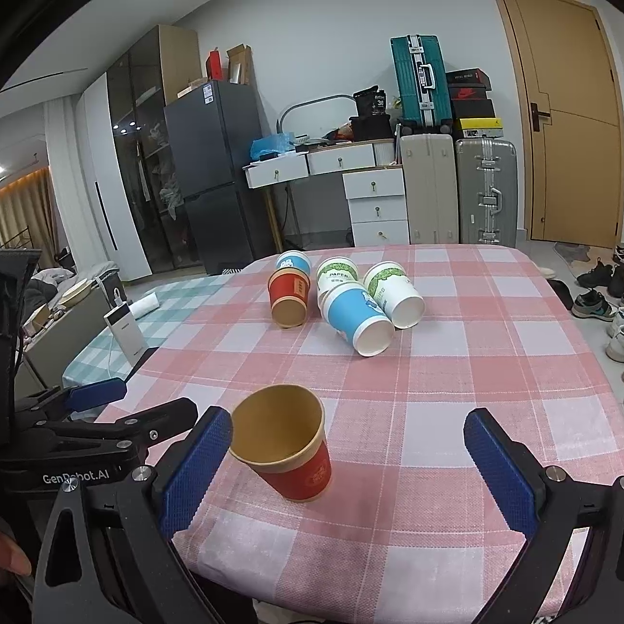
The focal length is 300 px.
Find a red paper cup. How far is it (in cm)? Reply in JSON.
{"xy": [287, 284], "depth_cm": 44.8}
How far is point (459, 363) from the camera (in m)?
0.330
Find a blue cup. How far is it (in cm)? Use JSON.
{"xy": [290, 258], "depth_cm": 53.0}
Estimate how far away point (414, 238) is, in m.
1.680
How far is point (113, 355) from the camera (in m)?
0.663
